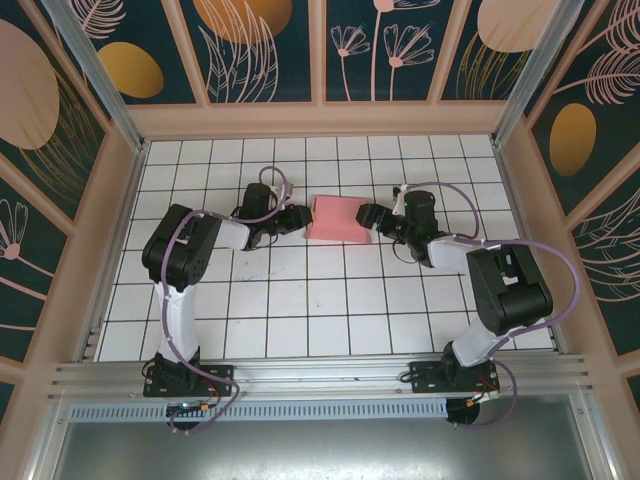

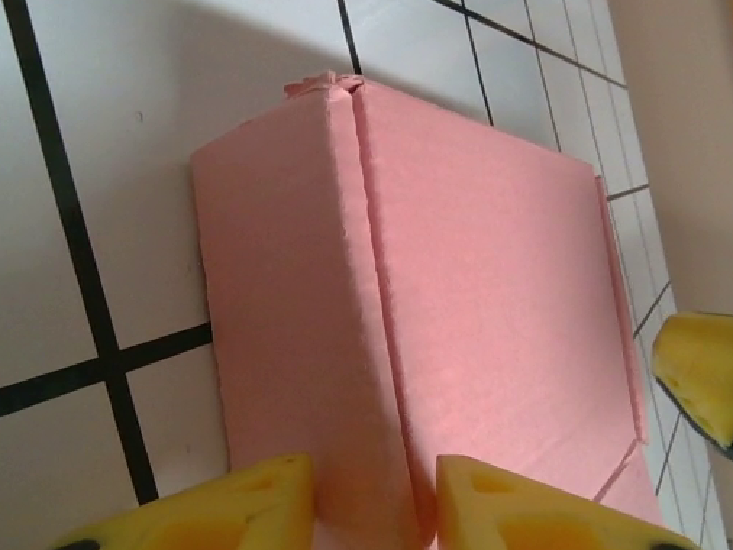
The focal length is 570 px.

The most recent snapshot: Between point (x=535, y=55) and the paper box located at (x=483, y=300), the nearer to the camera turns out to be the paper box located at (x=483, y=300).
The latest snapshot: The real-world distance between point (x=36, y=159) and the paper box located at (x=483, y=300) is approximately 86 millimeters.
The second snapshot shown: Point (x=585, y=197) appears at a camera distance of 197 millimeters.
